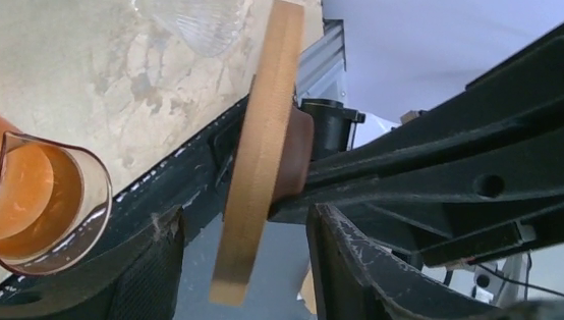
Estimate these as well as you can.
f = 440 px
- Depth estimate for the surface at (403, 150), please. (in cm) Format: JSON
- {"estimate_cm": 16.3}
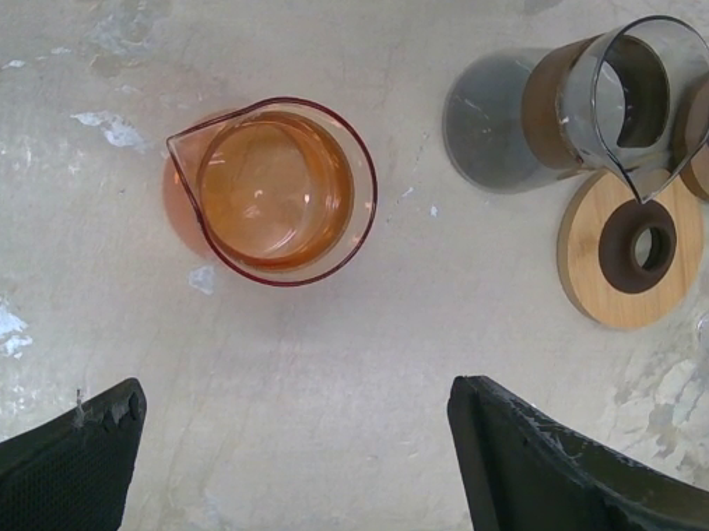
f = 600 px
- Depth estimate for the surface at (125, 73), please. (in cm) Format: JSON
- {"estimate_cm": 32.4}
